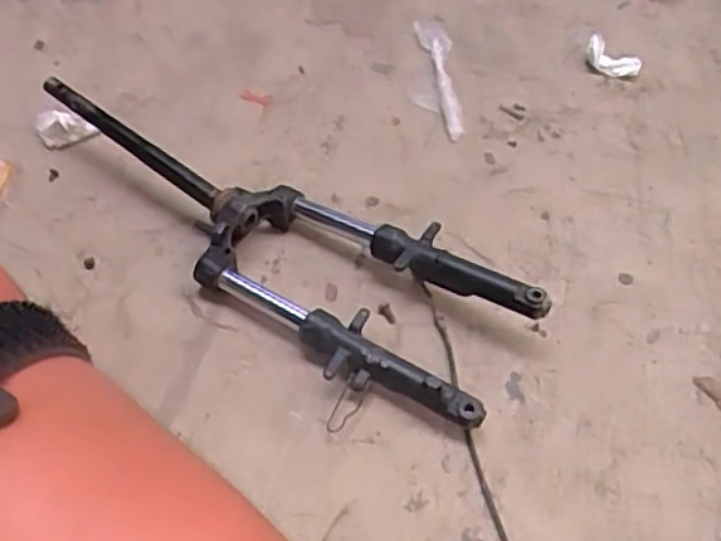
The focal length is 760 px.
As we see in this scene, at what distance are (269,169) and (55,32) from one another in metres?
0.42

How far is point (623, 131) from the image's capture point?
112.4cm

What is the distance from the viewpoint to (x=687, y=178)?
42.15 inches

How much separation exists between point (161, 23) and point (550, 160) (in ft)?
2.16

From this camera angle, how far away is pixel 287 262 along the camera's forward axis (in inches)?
36.88

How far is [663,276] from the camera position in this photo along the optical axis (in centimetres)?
96.4

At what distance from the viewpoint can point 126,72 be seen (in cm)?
113.5

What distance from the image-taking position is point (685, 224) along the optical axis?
101.4 centimetres

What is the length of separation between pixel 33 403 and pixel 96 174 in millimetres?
953

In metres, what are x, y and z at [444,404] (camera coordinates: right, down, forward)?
(0.088, 0.140, 0.796)

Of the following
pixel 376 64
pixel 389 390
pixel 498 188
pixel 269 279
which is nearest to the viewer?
pixel 389 390

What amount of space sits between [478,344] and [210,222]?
1.141ft

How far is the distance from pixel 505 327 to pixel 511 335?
1.1 centimetres

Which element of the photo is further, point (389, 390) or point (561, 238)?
point (561, 238)

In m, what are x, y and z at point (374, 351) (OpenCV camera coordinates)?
(0.015, 0.087, 0.817)

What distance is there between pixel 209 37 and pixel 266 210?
40.3 centimetres

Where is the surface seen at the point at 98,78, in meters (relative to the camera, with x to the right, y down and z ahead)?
(-0.380, -0.279, 1.111)

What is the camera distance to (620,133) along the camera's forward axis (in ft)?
3.67

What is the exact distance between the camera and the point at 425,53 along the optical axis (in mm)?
1163

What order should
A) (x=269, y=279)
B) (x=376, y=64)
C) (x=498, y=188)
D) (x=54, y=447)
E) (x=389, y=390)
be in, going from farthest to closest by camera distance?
1. (x=376, y=64)
2. (x=498, y=188)
3. (x=269, y=279)
4. (x=389, y=390)
5. (x=54, y=447)

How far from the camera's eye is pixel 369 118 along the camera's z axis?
43.23 inches

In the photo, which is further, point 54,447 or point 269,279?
point 269,279

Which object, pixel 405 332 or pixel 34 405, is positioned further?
pixel 405 332
